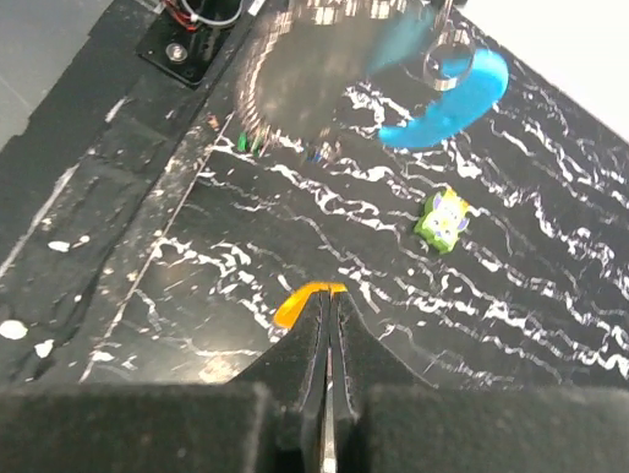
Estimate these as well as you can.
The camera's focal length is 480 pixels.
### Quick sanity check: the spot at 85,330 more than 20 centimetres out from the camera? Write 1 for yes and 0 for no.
1

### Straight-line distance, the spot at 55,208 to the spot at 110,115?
Approx. 10.3 centimetres.

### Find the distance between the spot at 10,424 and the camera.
Approx. 3.2 centimetres.

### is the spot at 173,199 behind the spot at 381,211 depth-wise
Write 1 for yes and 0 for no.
0

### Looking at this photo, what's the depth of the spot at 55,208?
Approx. 43.0 centimetres.

